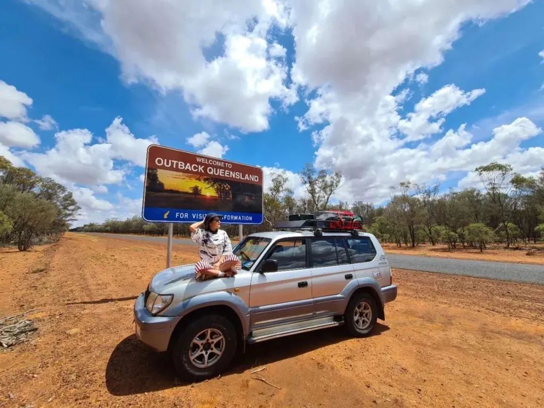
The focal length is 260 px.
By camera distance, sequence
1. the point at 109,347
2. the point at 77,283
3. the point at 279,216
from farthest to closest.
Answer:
the point at 279,216
the point at 77,283
the point at 109,347

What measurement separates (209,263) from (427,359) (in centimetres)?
335

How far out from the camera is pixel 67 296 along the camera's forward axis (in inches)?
271

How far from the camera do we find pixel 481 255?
2038 cm

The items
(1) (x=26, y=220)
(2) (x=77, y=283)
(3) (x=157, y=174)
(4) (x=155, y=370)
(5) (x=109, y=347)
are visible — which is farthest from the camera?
(1) (x=26, y=220)

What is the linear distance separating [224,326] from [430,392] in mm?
2457

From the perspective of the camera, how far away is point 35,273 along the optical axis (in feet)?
35.8

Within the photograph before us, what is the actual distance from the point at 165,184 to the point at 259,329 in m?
4.84

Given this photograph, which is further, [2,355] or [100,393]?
[2,355]

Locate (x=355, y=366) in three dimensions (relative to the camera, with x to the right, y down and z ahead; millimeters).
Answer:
(1110, 2150, 3455)

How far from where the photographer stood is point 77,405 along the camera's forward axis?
2.66 m

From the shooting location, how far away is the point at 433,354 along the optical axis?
3.79 m

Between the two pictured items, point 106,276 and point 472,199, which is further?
point 472,199

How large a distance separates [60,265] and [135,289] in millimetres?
8902

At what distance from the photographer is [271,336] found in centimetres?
345

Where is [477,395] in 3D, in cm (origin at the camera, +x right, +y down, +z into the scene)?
(225, 209, 286)

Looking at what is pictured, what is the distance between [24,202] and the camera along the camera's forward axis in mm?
21688

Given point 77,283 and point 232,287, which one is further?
point 77,283

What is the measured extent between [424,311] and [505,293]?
3559mm

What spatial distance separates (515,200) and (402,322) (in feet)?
146

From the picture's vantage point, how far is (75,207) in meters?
51.5

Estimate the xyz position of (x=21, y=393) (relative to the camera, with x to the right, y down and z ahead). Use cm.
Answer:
(-271, 205, 282)

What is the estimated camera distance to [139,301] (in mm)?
3641
